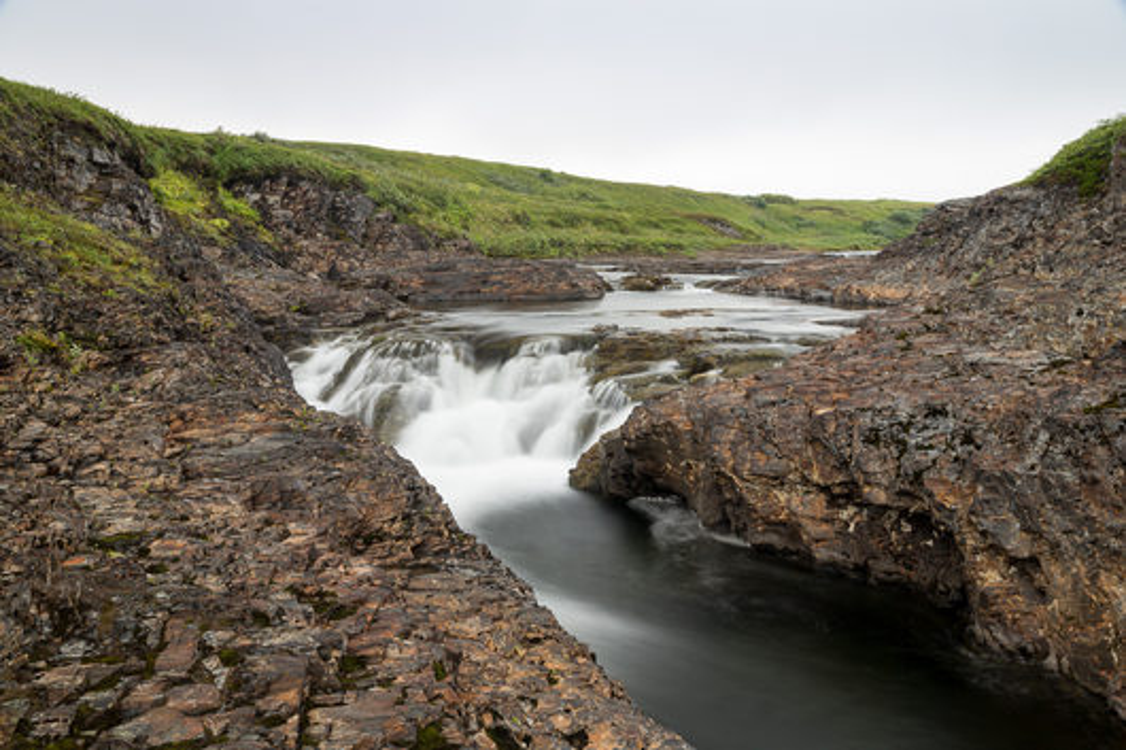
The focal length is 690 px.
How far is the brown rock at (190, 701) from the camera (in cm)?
360.4
